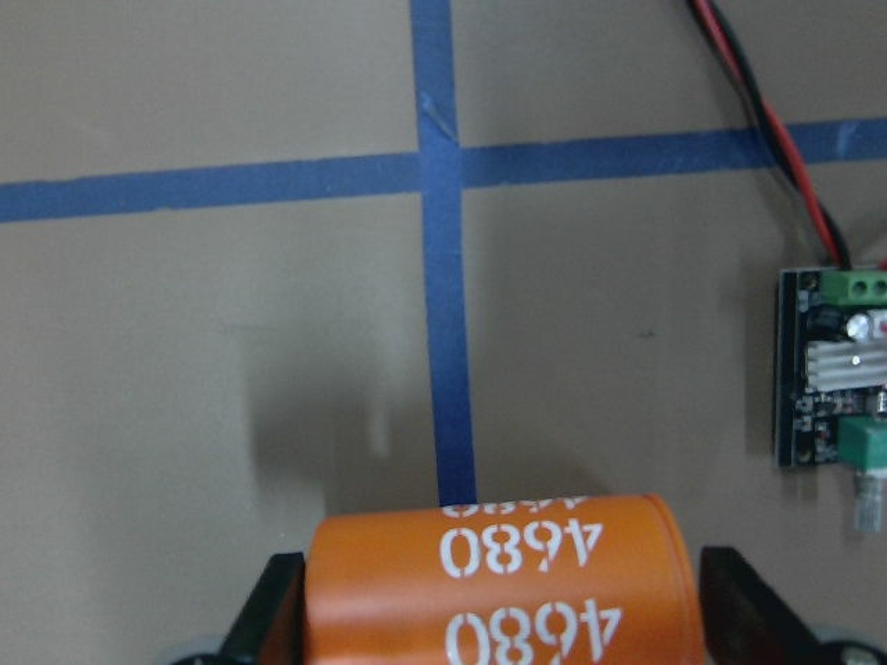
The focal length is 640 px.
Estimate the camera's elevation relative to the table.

6.6in

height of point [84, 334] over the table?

0.0in

